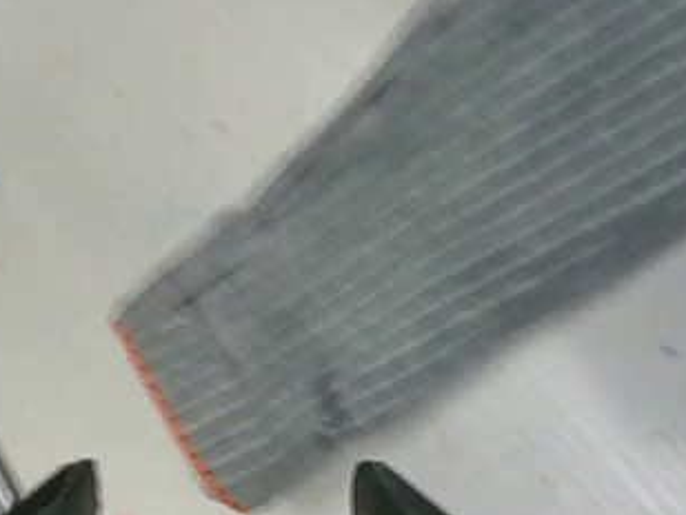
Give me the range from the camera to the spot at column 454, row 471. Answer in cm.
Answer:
around 26.4cm
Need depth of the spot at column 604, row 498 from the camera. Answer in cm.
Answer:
around 24.0cm
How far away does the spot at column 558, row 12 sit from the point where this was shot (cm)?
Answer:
around 24.5cm
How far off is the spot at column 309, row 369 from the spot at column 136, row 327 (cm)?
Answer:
around 8.2cm
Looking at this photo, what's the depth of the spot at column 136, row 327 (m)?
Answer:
around 0.334m
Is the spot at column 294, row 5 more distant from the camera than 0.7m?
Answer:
no
